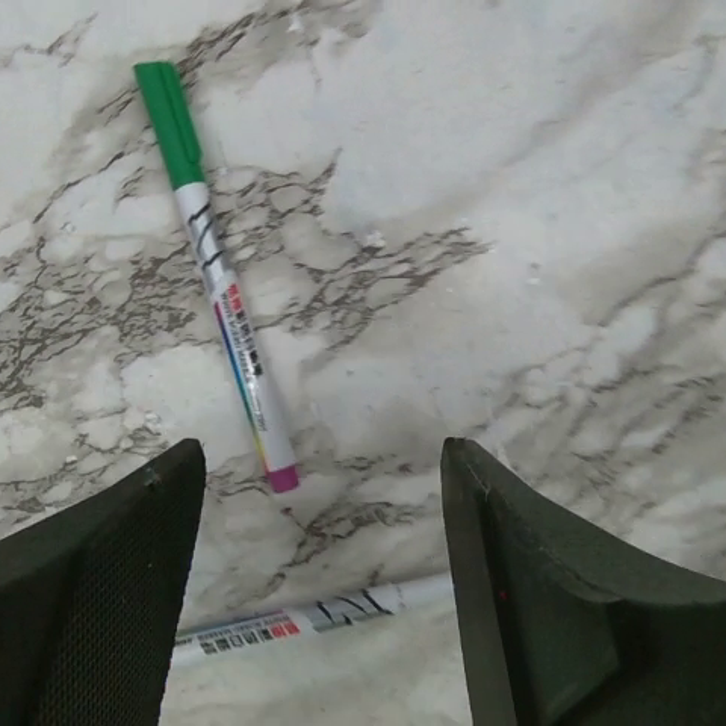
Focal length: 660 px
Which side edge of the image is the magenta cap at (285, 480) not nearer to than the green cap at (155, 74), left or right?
left

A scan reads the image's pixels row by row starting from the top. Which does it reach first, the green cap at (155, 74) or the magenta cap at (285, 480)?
the green cap

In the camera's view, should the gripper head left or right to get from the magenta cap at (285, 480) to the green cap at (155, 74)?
left

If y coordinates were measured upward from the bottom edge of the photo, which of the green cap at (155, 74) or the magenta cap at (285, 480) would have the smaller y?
the magenta cap

